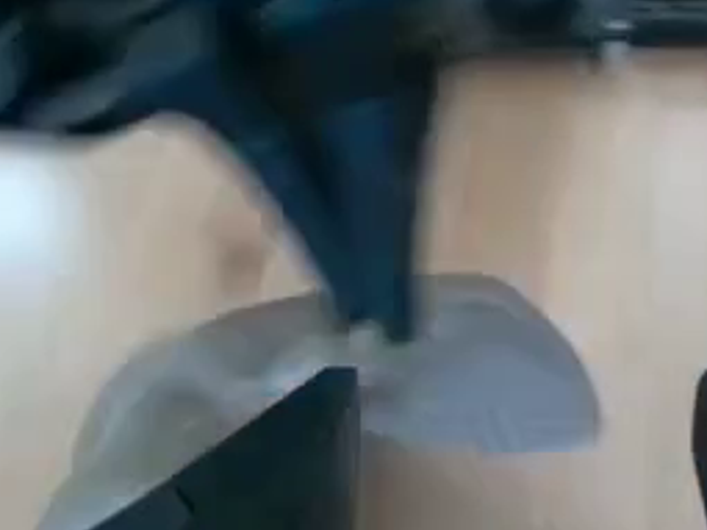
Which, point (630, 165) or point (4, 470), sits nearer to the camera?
point (4, 470)

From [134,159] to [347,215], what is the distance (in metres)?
0.37

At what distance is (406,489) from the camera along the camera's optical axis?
361mm

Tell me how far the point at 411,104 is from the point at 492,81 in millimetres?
355

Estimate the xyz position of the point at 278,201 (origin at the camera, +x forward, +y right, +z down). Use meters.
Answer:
(0.206, -0.016, -0.014)

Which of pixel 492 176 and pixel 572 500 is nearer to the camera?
pixel 572 500

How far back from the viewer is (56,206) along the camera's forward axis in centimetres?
52.4

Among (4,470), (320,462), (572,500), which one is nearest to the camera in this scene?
(320,462)

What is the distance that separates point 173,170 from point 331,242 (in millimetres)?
344

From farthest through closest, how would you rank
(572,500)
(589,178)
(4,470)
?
(589,178), (4,470), (572,500)

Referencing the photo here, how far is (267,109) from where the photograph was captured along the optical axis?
0.653 feet

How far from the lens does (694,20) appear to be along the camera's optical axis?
52.4 centimetres

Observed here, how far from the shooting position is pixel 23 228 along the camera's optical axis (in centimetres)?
51.5

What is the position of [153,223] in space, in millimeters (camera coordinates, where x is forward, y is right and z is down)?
(501, -107, -22)

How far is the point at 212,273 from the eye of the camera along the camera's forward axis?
1.534 ft

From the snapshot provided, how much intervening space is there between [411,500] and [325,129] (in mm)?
202

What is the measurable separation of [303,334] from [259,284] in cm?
22.8

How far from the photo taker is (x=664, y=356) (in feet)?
1.26

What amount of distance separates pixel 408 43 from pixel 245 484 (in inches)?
5.22

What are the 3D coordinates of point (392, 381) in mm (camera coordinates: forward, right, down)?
(212, 10, 27)

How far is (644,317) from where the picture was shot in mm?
399

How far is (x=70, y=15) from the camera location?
0.697 feet
